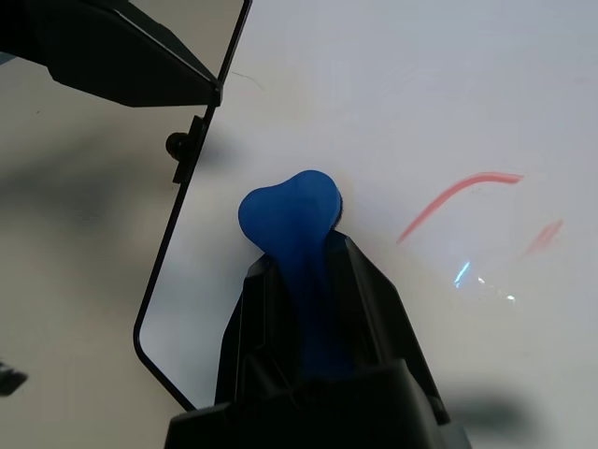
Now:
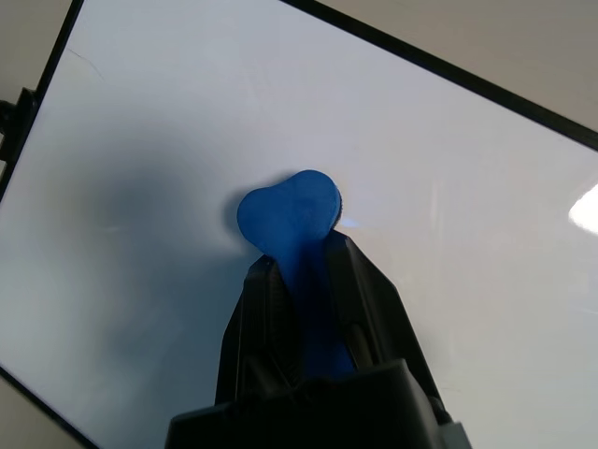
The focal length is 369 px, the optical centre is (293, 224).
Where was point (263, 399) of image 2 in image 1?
on the gripper
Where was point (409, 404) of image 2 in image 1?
on the gripper
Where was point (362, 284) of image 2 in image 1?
on the gripper
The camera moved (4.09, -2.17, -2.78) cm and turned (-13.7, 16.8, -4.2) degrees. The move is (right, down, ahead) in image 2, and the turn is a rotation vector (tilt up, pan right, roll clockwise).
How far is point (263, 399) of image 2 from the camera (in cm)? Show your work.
Match in image 1: it moves with the camera, so can't triangulate
Depth by eye ≈ 6.9 cm
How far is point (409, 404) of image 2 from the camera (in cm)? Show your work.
Match in image 1: it moves with the camera, so can't triangulate
Depth by eye ≈ 5.9 cm
